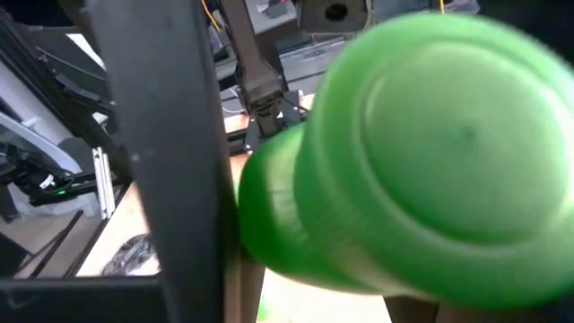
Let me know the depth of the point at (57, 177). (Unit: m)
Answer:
Its depth is about 0.728m.
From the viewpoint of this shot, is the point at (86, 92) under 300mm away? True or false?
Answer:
False
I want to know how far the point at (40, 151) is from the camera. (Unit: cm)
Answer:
Close to 68.8cm.
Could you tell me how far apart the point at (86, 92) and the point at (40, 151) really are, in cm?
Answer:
Around 27.5cm, point to point.
